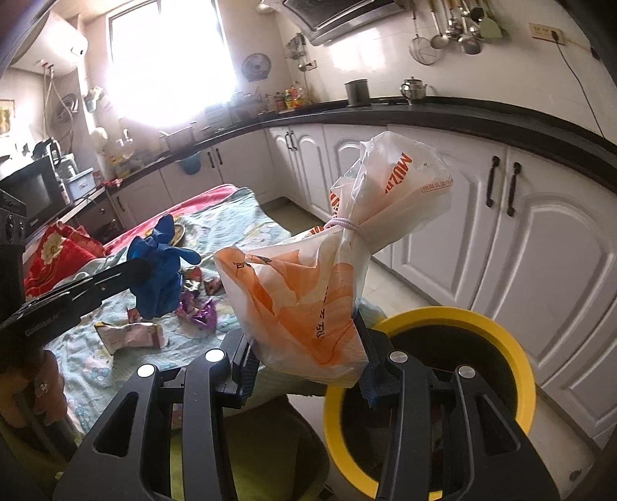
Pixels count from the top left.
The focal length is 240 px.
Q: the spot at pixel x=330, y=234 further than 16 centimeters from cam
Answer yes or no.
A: No
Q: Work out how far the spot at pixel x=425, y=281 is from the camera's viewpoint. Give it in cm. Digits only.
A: 79.3
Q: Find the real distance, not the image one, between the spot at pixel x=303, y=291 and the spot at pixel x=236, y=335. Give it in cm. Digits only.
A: 3.4
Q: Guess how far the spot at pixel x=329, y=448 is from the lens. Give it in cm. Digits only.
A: 18.1
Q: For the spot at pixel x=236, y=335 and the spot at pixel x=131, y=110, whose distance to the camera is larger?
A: spot at pixel x=131, y=110
